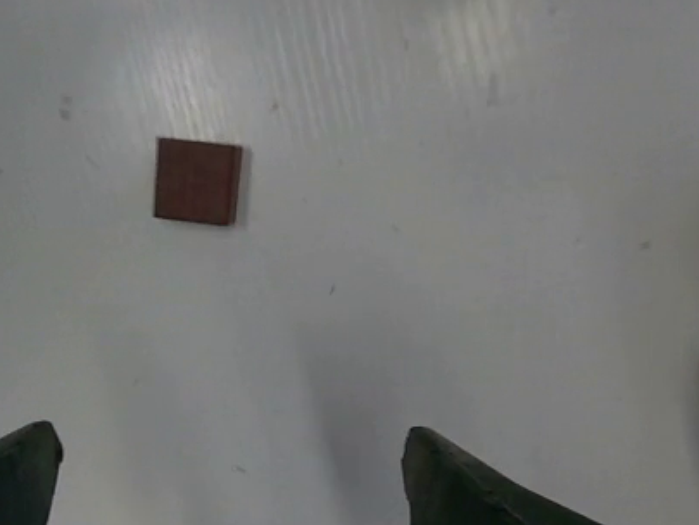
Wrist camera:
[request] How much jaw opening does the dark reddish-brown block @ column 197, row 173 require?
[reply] From the image, the width of the dark reddish-brown block @ column 197, row 173 is estimated at 2.9 centimetres.
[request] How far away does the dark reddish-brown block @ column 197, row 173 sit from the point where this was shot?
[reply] From the viewpoint of this photo, the dark reddish-brown block @ column 197, row 173 is 24.6 centimetres away.
